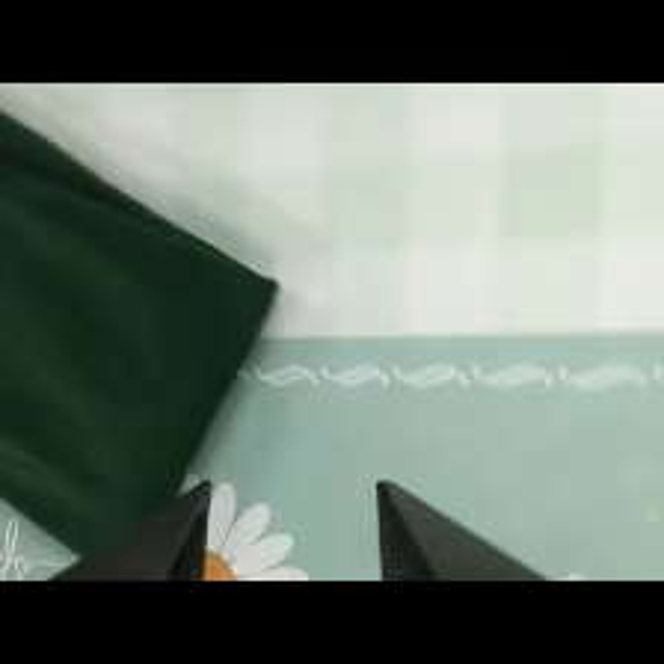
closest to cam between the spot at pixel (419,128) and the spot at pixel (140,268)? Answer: spot at pixel (419,128)
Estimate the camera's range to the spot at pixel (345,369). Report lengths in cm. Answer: 34.1
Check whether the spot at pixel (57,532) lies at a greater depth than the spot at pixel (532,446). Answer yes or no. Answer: yes
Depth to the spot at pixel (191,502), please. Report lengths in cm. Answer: 17.6
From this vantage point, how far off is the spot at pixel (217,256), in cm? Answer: 34.9
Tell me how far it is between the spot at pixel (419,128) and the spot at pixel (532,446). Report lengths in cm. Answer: 15.4
